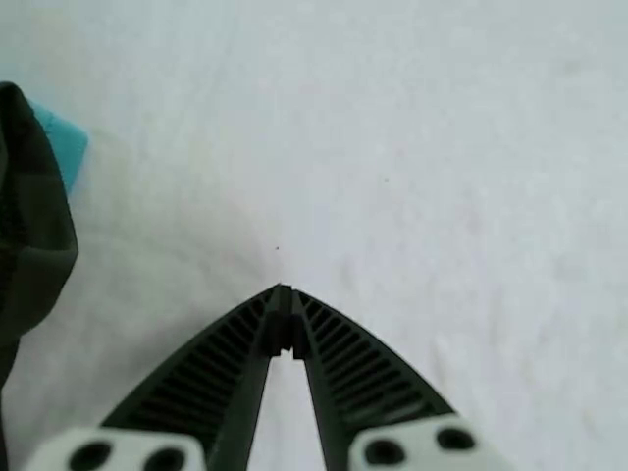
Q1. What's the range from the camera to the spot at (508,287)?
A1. That's 16.4cm.

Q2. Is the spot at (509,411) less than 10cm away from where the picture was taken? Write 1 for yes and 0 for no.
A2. 0

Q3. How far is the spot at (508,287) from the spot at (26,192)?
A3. My estimate is 15.7cm.

